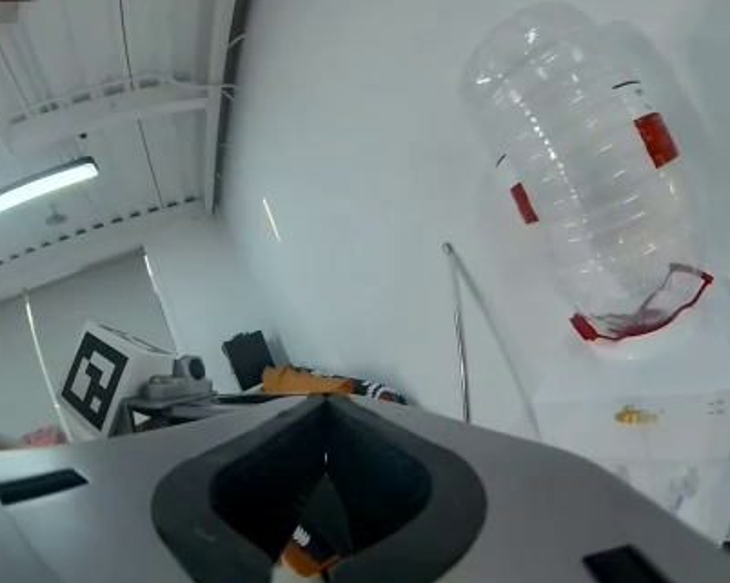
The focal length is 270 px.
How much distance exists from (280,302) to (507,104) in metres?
2.215

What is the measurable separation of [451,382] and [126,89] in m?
2.517

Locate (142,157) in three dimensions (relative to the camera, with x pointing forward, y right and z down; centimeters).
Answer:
(181.9, -199.6, -119.0)

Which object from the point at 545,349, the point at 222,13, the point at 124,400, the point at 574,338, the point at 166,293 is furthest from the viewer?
the point at 166,293

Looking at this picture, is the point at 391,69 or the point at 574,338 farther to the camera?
the point at 391,69

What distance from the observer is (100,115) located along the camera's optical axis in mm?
1079

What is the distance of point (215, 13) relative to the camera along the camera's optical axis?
2.941 feet

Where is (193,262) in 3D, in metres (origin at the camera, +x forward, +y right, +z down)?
(2.949, -2.087, -0.322)

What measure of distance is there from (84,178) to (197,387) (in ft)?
7.523

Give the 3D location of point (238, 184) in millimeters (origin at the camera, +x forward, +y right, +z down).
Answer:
(2098, -1082, -920)

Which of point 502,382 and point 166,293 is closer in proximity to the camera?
point 502,382

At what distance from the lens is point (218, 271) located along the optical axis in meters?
3.061

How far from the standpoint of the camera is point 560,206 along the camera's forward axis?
32.1 centimetres

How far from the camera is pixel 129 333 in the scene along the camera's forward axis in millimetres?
2645

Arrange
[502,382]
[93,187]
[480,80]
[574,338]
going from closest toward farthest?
1. [480,80]
2. [574,338]
3. [502,382]
4. [93,187]

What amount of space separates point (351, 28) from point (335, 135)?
38.6 cm

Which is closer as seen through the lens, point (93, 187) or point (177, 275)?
point (93, 187)

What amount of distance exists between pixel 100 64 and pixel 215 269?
246.2cm

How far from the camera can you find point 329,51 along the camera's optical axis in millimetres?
764

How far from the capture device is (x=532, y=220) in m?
0.360

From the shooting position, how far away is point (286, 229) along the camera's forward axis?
1.641 meters

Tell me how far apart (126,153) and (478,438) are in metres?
2.879

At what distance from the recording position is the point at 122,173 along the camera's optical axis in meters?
1.846
